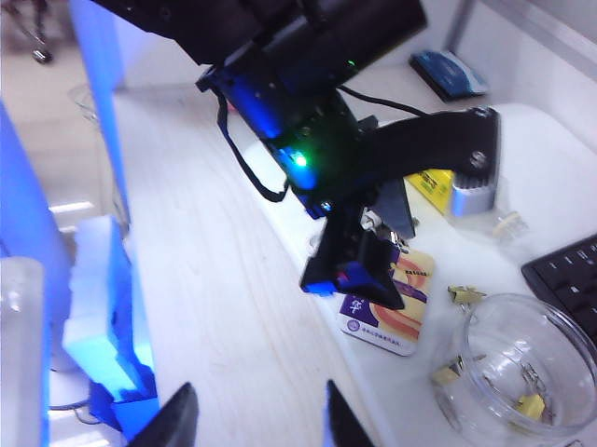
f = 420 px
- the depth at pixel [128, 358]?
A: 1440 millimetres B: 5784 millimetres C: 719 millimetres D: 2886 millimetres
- C: 719 millimetres
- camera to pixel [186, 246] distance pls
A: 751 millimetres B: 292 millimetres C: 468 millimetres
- C: 468 millimetres
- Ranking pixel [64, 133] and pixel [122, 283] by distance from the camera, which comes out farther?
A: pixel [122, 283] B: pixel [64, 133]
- B: pixel [64, 133]
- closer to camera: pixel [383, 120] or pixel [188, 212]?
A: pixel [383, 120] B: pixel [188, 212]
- B: pixel [188, 212]
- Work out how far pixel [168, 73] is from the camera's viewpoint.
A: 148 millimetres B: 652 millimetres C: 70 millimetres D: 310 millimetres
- B: 652 millimetres
